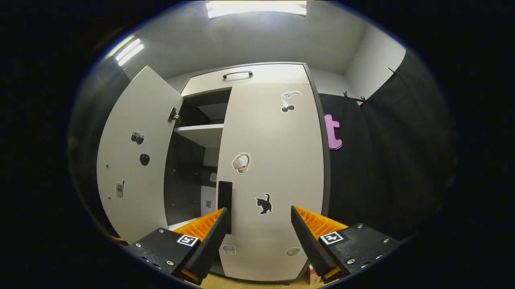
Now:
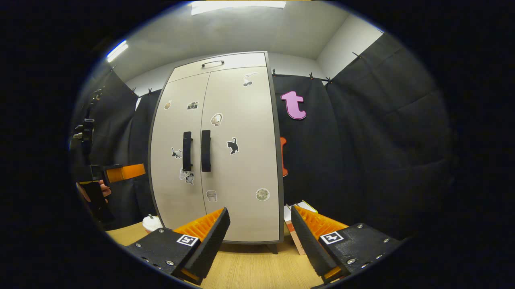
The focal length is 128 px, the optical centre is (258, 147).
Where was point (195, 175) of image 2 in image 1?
hidden
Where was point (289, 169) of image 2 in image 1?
hidden
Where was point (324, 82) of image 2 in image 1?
[359, 103]
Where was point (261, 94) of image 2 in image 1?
[308, 126]
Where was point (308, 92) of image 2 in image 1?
[343, 115]
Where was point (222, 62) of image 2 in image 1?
[249, 74]
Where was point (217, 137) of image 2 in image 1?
[241, 189]
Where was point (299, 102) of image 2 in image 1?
[335, 129]
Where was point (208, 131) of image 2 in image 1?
[227, 184]
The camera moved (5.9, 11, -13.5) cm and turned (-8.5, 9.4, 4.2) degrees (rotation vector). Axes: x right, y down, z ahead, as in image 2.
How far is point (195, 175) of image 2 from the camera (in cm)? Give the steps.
Match in image 1: hidden, so can't triangulate
Estimated depth ≈ 40.0 cm
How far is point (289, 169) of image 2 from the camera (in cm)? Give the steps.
Match in image 1: hidden, so can't triangulate
Estimated depth ≈ 88.6 cm
